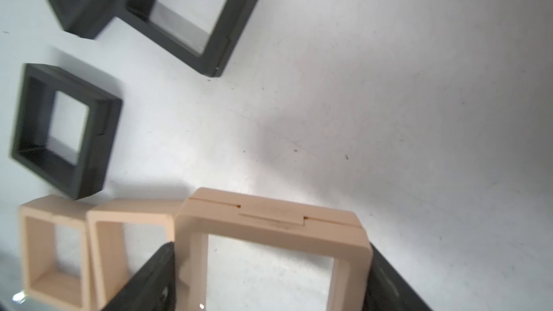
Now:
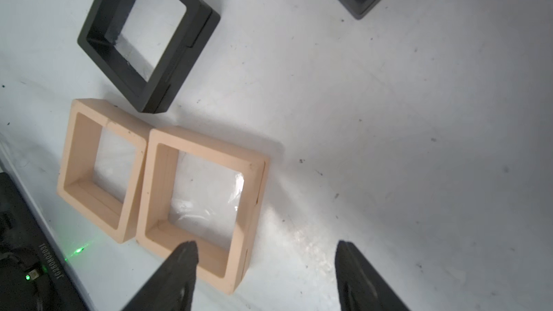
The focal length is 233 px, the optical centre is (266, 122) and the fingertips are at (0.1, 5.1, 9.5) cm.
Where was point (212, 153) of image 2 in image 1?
[140, 216]
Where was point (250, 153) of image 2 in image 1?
[172, 204]
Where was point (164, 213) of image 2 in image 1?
[123, 277]
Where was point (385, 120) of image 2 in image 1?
[260, 146]
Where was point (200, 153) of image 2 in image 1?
[132, 219]
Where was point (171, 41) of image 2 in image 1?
[84, 135]
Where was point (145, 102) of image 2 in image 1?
[76, 190]
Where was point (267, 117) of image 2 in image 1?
[180, 169]
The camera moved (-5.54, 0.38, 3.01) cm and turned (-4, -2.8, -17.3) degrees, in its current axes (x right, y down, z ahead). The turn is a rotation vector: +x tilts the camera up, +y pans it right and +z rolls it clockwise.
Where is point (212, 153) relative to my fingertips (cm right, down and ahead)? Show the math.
Same point in image 1: (140, 216)
Lens distortion: small
Without the rotation = (140, 216) rotated by (4, 2.8, 17.3) degrees = (138, 158)
Disparity in x = 138 - 212 = -74 px
Pixels from centre = 138 - 266 = -128 px
Depth = (focal length * move right - pixels from centre * move ahead) / disparity = (233 * (-5.54) - (-128) * 3.01) / (-74) = (-1290.82 - (-385.28)) / (-74) = -905.54 / (-74) = 12.2 cm
Right of the camera = (x - centre x) * depth / focal length = (212 - 266) * 12.2 / 233 = -2.8 cm
Down from the camera = (y - centre y) * depth / focal length = (153 - 122) * 12.2 / 233 = 1.6 cm
From the fingertips = (right, down, depth) - fingertips = (-2.8, 1.6, 12.2) - (0.1, 5.1, 9.5) = (-2.9, -3.5, 2.7) cm
Would closing now pinch that exact spot? no
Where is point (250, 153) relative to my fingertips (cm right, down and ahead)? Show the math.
Same point in image 1: (172, 204)
Lens distortion: small
Without the rotation = (172, 204) rotated by (4, 2.8, 17.3) degrees = (169, 156)
Disparity in x = 169 - 250 = -81 px
Pixels from centre = 169 - 266 = -97 px
Depth = (focal length * move right - pixels from centre * move ahead) / disparity = (233 * (-5.54) - (-97) * 3.01) / (-81) = (-1290.82 - (-291.97)) / (-81) = -998.85 / (-81) = 12.3 cm
Right of the camera = (x - centre x) * depth / focal length = (250 - 266) * 12.3 / 233 = -0.8 cm
Down from the camera = (y - centre y) * depth / focal length = (153 - 122) * 12.3 / 233 = 1.6 cm
From the fingertips = (right, down, depth) - fingertips = (-0.8, 1.6, 12.3) - (0.1, 5.1, 9.5) = (-0.9, -3.5, 2.8) cm
Would closing now pinch that exact spot? no
